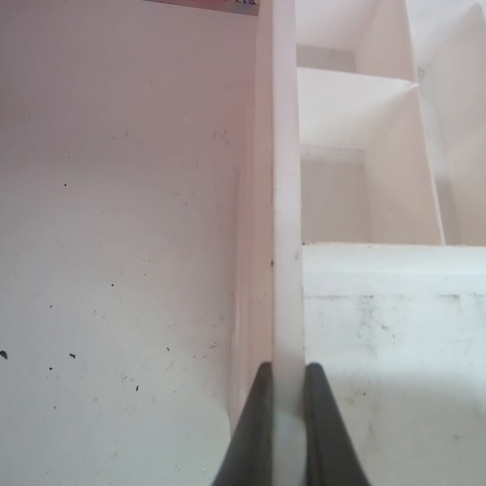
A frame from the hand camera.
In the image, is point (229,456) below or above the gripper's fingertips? below
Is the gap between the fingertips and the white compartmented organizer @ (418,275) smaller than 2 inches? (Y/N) N
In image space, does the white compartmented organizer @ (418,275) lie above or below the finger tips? above
